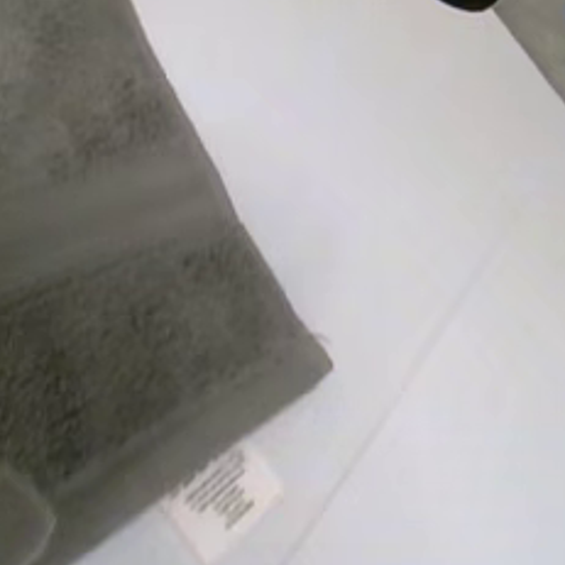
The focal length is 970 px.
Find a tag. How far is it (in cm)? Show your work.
Pixel: (223, 505)
Edge pixels: (198, 472), (247, 527)
Size in pixels = √((247 - 198)² + (527 - 472)²) = 74 px
True size ≈ 2.3 cm
Depth = focal length · true size / size in pixels = 970 · 2.3 / 74 = 30.1 cm
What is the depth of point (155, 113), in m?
0.370
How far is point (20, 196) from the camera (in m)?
0.311
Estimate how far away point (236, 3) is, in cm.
44.6
